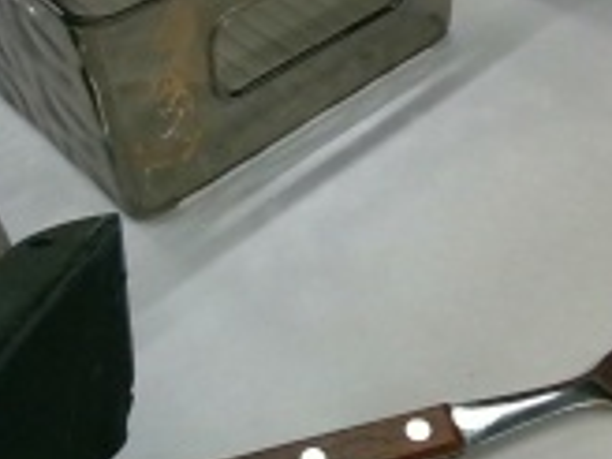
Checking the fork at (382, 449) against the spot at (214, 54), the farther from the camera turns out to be the spot at (214, 54).
